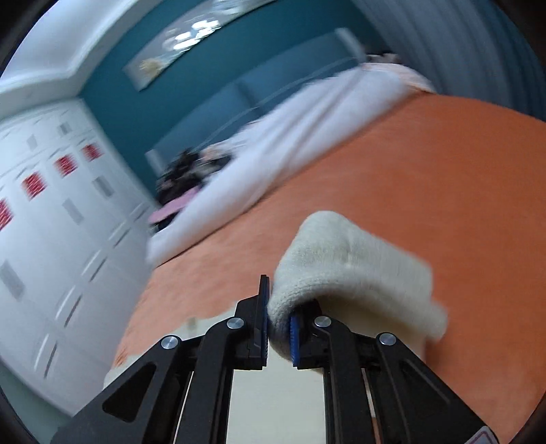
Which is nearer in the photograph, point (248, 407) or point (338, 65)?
point (248, 407)

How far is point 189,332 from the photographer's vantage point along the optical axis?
42.2 centimetres

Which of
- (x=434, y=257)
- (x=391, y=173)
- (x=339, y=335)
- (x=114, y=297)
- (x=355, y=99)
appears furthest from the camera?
(x=114, y=297)

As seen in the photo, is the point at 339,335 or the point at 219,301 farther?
the point at 219,301

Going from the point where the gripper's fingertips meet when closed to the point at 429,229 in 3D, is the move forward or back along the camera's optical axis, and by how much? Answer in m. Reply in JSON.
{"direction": "forward", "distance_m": 0.156}

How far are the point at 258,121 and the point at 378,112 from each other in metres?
0.805

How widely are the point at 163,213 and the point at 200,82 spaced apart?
3.799 feet

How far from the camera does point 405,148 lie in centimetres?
50.7

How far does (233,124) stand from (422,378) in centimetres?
160.7

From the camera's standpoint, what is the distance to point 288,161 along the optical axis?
2.398ft

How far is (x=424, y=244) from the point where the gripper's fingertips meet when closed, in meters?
0.281

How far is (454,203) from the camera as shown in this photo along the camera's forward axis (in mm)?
280

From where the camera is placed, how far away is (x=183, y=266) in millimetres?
763

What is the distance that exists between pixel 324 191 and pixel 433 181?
1.007 ft

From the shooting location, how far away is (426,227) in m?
0.292

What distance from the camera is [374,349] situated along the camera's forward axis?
0.064 m

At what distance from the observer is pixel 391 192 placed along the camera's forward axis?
412 millimetres

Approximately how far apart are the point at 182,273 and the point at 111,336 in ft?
2.750

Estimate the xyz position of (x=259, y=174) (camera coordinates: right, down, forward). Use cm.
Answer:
(-5.4, -19.8, 74.1)

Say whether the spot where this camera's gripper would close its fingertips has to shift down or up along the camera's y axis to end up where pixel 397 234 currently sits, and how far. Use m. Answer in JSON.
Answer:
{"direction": "up", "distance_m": 0.029}

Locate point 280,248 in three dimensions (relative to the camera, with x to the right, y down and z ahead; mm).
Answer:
(15, 43, 501)

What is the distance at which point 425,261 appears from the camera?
25.3 cm

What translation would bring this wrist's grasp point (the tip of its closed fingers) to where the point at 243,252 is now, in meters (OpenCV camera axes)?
(-0.086, 0.026, 0.454)

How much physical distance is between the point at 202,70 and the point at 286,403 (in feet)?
6.221

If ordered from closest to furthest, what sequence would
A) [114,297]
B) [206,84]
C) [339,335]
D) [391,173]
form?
[339,335]
[391,173]
[114,297]
[206,84]

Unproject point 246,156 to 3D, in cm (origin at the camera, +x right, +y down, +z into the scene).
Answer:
(-10.6, -28.6, 78.7)

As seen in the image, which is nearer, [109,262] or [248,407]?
[248,407]
